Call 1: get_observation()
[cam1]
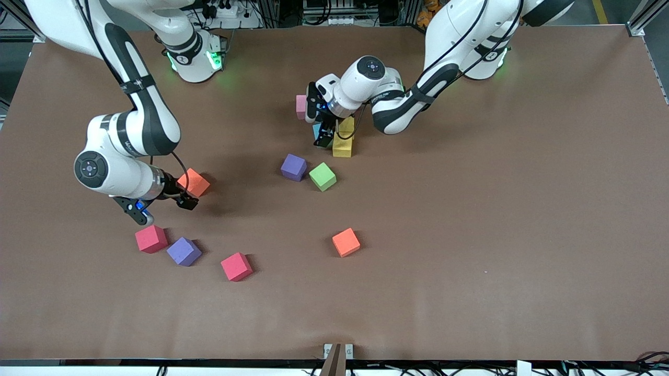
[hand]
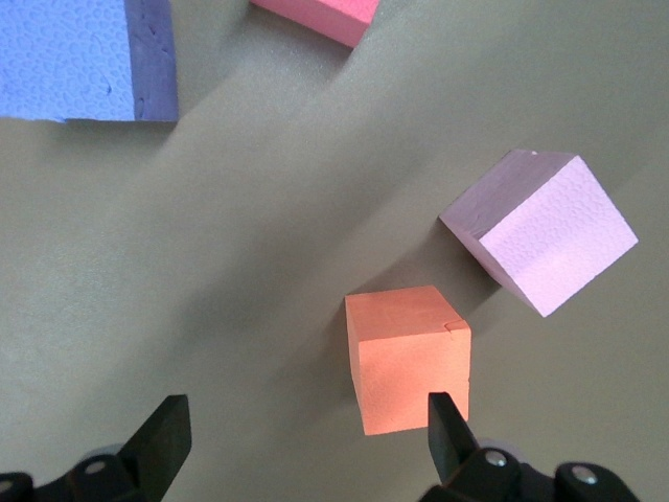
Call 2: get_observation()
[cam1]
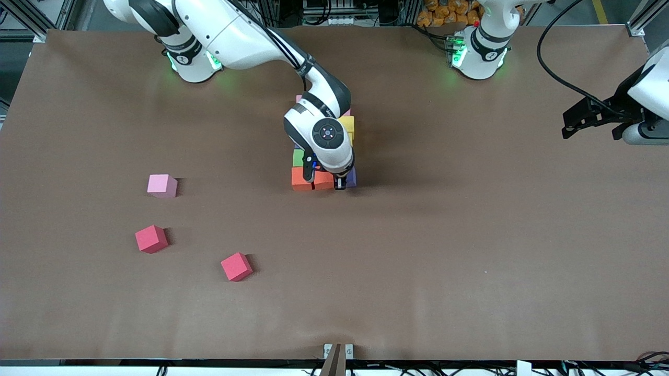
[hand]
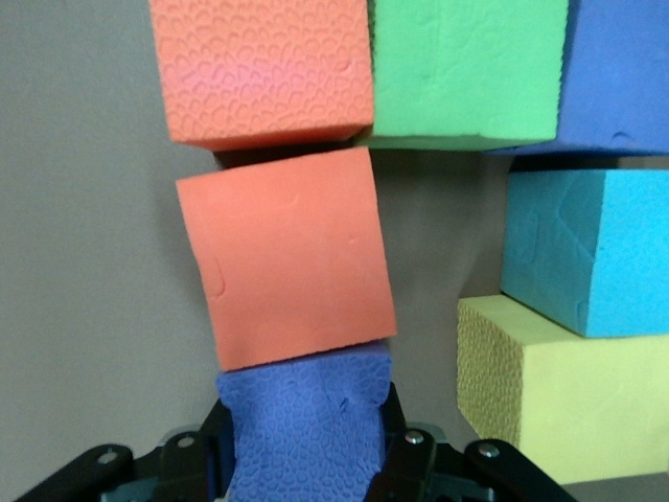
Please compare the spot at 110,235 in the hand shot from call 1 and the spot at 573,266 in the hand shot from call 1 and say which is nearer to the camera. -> The spot at 573,266 in the hand shot from call 1.
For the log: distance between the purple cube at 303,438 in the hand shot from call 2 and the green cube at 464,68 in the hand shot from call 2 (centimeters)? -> About 12.6 cm.
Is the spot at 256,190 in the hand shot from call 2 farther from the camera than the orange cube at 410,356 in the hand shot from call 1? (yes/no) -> No.
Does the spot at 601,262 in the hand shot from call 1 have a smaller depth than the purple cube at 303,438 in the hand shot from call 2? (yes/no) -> No.
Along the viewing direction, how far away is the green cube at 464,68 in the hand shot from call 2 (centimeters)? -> About 12.1 cm.
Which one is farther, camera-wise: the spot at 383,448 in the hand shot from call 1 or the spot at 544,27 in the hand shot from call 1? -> The spot at 383,448 in the hand shot from call 1.
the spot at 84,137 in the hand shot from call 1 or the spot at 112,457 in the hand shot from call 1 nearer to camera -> The spot at 112,457 in the hand shot from call 1.
